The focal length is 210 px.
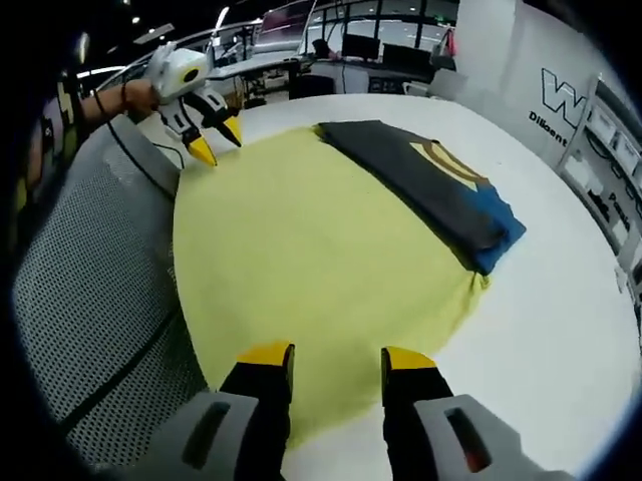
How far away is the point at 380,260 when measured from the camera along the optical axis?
0.177m

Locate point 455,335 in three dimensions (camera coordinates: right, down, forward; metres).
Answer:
(0.097, 0.067, 0.138)

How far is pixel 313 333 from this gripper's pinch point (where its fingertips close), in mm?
27

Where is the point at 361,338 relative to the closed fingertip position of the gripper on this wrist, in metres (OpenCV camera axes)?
(0.008, 0.005, 0.009)

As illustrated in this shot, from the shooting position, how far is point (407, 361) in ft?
0.279

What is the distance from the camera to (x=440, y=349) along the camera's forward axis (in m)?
0.131

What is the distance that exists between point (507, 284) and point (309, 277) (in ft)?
0.667

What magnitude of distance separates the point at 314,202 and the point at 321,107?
36.2 cm

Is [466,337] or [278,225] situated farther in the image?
[278,225]

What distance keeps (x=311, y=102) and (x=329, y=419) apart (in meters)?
0.612

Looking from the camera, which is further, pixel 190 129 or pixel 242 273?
pixel 190 129

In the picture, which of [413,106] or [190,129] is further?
[413,106]

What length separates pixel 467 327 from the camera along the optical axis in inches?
5.59

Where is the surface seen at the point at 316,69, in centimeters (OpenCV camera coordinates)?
(-21.3, -227.2, 192.7)

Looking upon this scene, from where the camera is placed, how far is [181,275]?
15.5 cm

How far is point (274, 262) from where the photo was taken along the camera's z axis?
0.170 metres

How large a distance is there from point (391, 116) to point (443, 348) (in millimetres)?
489

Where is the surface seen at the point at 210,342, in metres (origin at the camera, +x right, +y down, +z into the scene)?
(-0.090, 0.067, 0.125)

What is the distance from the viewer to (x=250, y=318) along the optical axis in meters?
0.141

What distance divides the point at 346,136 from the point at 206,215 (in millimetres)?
233

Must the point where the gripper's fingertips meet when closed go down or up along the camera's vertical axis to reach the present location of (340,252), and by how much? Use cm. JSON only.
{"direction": "up", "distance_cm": 5.4}

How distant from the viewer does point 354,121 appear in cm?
34.4

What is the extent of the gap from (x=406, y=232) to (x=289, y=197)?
4.96 inches

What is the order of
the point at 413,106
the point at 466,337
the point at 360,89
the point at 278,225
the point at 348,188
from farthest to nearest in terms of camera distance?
1. the point at 360,89
2. the point at 413,106
3. the point at 348,188
4. the point at 278,225
5. the point at 466,337

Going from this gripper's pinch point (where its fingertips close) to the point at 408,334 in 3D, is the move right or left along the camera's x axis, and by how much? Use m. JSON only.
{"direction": "right", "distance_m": 0.043}

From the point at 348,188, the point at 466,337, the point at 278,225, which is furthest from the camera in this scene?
the point at 348,188

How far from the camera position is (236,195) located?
219mm
